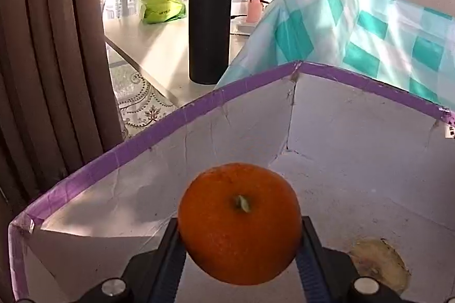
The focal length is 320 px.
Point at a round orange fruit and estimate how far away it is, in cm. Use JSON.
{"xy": [238, 215], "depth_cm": 9.7}
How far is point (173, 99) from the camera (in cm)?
47.1
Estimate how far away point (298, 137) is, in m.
0.368
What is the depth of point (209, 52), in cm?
47.4
